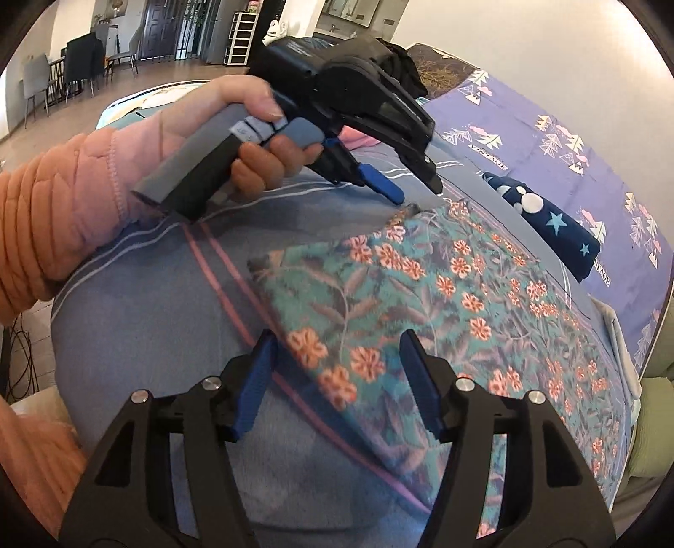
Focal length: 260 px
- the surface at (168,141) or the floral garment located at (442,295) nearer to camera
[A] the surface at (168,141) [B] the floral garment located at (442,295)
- A
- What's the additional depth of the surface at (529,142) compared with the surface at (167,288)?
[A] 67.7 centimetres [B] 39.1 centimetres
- A
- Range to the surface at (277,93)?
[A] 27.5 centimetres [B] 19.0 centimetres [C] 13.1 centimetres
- C
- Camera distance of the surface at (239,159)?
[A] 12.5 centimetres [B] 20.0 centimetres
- A
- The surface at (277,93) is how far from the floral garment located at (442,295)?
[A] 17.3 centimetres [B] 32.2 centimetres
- A
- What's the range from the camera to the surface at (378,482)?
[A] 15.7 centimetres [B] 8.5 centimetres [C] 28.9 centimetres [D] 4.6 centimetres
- B
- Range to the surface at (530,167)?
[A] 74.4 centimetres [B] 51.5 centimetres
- A
